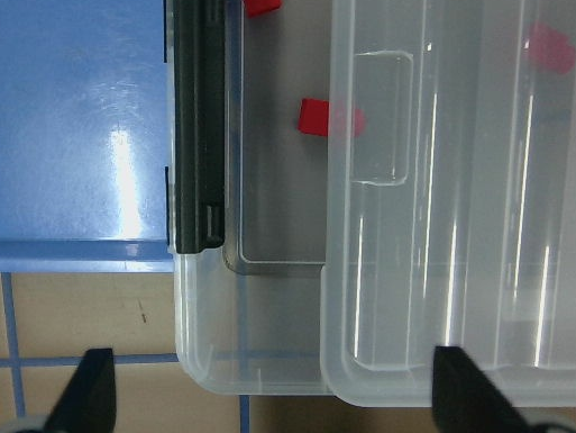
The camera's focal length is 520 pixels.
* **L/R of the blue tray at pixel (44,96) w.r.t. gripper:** left
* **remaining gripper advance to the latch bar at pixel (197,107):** 17.8 cm
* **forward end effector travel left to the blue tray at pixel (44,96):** 34.8 cm
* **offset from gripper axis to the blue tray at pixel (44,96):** left by 19.6 cm; up by 8.7 cm
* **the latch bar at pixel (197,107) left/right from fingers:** left by 3.8 cm
